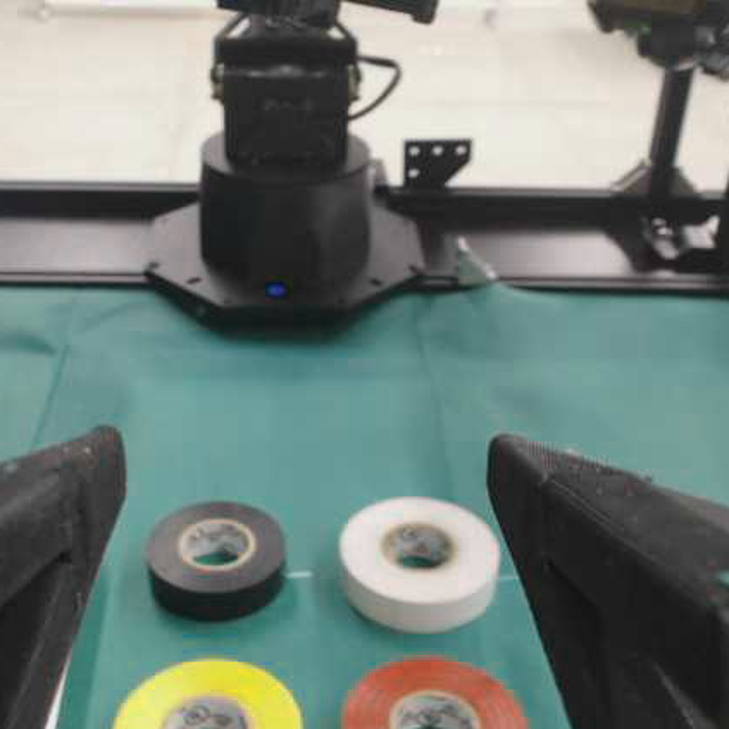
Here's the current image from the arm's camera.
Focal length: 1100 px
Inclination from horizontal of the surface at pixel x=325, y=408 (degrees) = 0
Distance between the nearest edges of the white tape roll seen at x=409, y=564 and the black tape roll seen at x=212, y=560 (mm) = 27
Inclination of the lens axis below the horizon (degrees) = 30
